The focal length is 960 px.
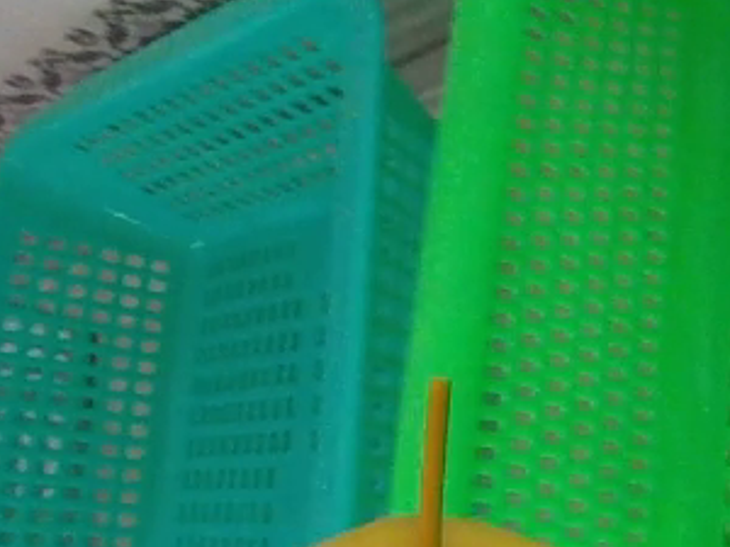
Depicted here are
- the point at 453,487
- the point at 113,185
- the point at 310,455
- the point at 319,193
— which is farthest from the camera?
the point at 113,185

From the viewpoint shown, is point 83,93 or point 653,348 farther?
point 83,93

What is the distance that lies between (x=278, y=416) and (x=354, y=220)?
0.590ft

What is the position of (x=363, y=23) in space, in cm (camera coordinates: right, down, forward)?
(0.0, -8.0, 30.1)

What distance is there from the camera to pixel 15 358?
45.5 centimetres

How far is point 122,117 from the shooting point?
0.425 m

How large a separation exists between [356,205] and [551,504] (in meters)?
0.101

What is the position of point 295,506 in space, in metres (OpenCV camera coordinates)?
(-0.029, 0.098, 0.415)

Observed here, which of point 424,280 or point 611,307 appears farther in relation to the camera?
point 611,307

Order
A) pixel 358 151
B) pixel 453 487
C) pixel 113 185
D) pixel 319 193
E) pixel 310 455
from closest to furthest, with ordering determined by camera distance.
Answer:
pixel 453 487, pixel 358 151, pixel 310 455, pixel 319 193, pixel 113 185

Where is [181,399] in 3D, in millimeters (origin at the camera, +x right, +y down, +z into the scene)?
(-91, 63, 489)

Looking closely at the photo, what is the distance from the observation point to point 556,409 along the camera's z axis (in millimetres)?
273

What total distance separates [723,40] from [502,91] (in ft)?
0.310

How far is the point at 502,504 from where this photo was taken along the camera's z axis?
0.258 metres

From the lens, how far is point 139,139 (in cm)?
43.7

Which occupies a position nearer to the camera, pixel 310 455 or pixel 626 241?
pixel 626 241

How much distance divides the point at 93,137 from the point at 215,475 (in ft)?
0.548

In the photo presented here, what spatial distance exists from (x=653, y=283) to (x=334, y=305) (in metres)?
0.101

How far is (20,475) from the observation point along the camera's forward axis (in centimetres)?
44.8

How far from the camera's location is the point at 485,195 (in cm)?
26.5

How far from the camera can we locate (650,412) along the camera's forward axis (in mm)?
289

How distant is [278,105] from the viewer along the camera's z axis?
389 mm

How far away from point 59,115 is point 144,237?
0.279ft
